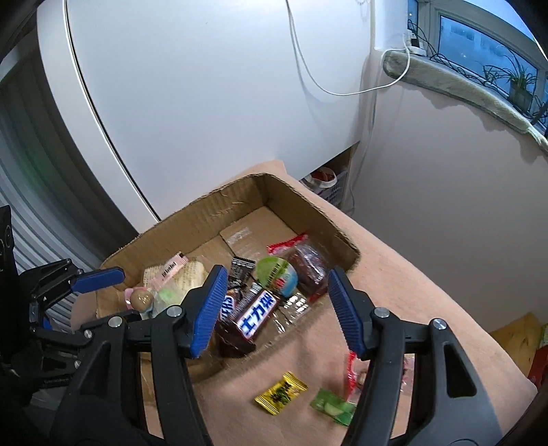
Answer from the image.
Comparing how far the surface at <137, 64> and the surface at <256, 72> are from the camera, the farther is the surface at <256, 72>.
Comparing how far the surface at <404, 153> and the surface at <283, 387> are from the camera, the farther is the surface at <404, 153>.
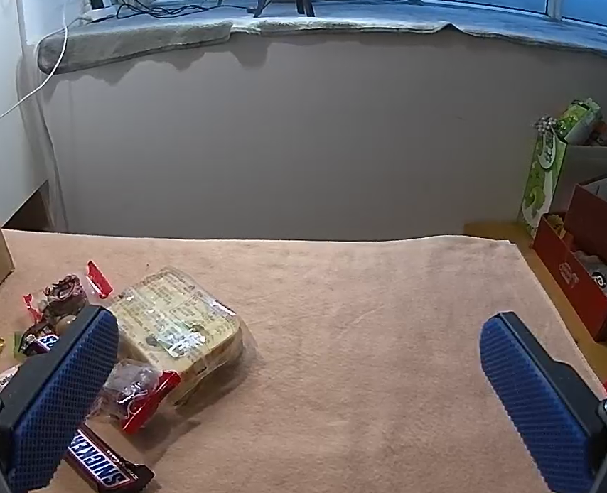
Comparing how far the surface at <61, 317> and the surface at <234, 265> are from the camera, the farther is the surface at <234, 265>.
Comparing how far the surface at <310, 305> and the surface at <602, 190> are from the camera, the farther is the surface at <602, 190>.
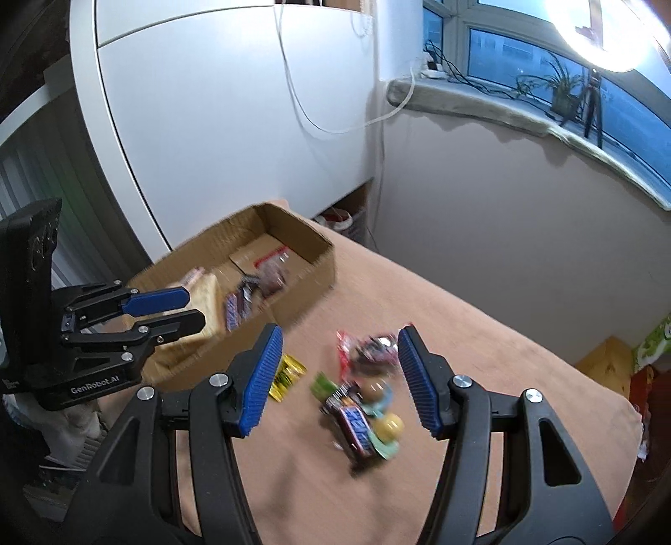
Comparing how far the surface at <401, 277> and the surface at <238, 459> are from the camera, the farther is the surface at <401, 277>.
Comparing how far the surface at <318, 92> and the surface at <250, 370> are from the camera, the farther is the surface at <318, 92>.
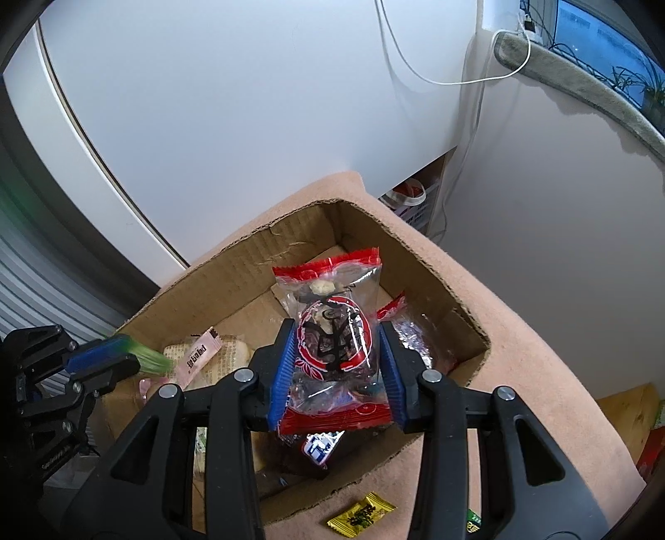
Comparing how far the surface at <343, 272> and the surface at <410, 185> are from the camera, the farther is the surface at <410, 185>.
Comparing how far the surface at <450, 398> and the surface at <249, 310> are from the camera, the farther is the surface at <249, 310>.
